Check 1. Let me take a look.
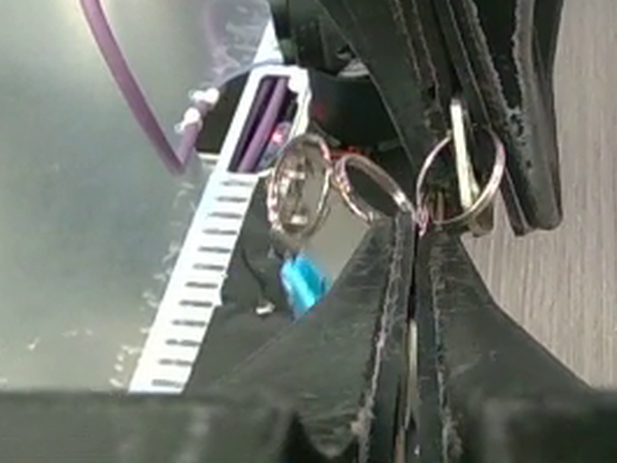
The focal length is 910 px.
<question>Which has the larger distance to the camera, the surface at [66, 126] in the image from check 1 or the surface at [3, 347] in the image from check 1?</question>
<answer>surface at [66, 126] in the image from check 1</answer>
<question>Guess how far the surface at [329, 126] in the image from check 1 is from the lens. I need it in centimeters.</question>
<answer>48.9</answer>
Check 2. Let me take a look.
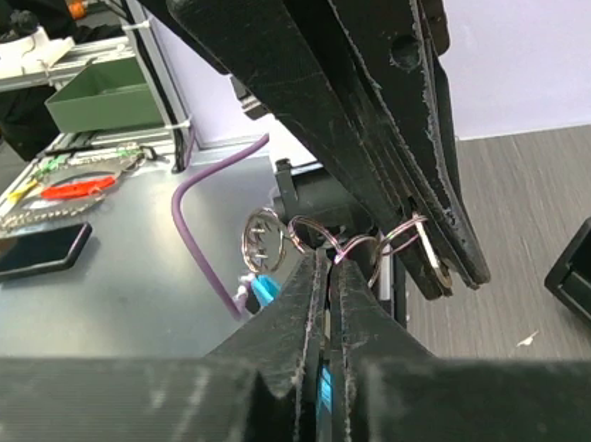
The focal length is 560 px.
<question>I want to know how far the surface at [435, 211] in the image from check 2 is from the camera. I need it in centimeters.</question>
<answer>15.7</answer>
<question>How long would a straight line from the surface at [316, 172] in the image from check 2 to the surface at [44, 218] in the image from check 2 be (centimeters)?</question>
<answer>48.8</answer>
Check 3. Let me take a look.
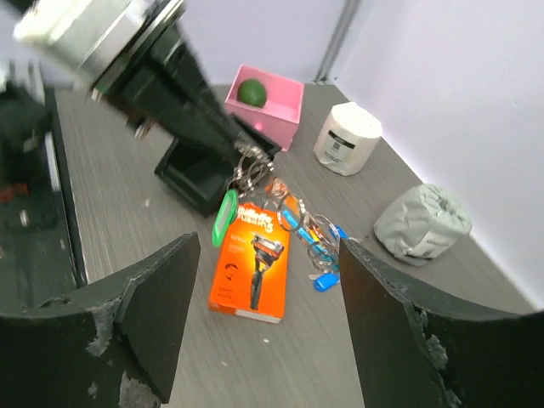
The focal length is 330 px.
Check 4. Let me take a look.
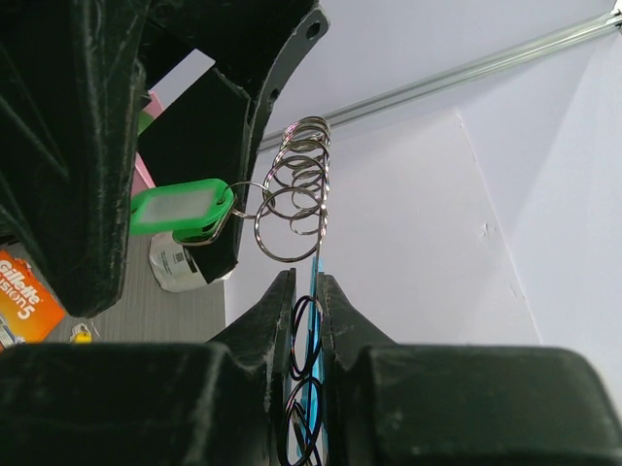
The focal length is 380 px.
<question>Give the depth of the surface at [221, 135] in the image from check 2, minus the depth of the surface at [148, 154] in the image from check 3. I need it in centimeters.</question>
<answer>23.1</answer>
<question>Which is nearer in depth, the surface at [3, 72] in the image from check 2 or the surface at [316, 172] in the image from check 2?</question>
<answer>surface at [316, 172] in the image from check 2</answer>
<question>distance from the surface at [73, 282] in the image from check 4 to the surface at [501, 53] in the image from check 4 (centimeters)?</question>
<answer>92.2</answer>
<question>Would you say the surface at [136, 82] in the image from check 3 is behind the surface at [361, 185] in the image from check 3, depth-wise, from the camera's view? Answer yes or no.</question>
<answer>No.</answer>
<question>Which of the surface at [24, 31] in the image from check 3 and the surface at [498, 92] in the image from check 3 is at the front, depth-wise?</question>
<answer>surface at [24, 31] in the image from check 3</answer>
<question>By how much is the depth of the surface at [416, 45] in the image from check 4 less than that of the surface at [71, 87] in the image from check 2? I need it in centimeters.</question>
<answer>24.3</answer>
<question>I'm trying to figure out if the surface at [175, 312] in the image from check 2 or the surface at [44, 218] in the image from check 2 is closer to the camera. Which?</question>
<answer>surface at [175, 312] in the image from check 2</answer>
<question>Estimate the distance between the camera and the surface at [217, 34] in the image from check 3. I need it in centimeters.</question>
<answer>77.3</answer>
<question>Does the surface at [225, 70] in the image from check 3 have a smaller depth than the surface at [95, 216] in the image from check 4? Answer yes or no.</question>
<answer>No.</answer>
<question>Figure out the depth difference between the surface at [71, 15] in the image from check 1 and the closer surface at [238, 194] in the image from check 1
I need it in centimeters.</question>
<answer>11.2</answer>
